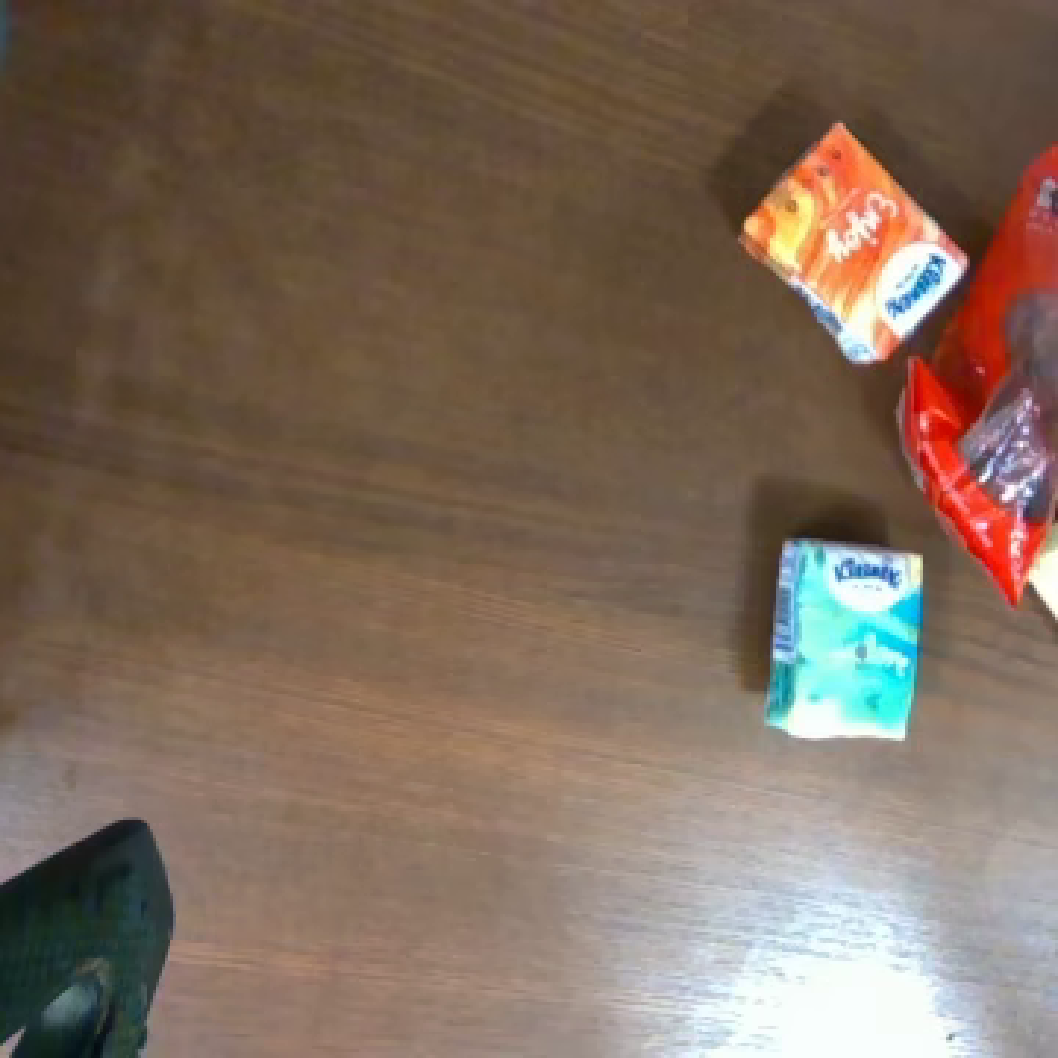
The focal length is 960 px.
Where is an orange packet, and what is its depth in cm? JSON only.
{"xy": [839, 233], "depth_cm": 35.0}
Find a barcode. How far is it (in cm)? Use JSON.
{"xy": [794, 553], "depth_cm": 37.0}
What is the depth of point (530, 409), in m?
0.365
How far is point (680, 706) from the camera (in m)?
0.389
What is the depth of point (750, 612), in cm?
39.0
